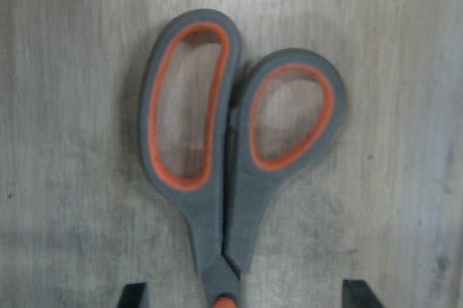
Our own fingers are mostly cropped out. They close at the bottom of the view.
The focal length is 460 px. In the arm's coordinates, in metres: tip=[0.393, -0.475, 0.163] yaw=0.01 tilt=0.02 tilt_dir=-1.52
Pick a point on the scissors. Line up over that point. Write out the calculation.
Scissors: at (224, 220)
Spot straight below the gripper: (238, 266)
Error right in the picture ≈ -0.006 m
Error up in the picture ≈ 0.019 m
Picture right, in the arm's axes = (cos(yaw), sin(yaw)) = (cos(0.01), sin(0.01)) = (1.000, 0.010)
Picture up, in the arm's axes = (-sin(yaw), cos(yaw)) = (-0.010, 1.000)
Move = error right * picture right + error up * picture up = -0.006 * (1.000, 0.010) + 0.019 * (-0.010, 1.000) = (-0.006, 0.019) m
New position = tip + move = (0.393, -0.475) + (-0.006, 0.019) = (0.387, -0.456) m
Distance to move = sqrt((-0.006)^2 + 0.019^2) = 0.01992 m
Lined up to begin with (within 0.02 m)? 0.01992 < 0.02, so yes
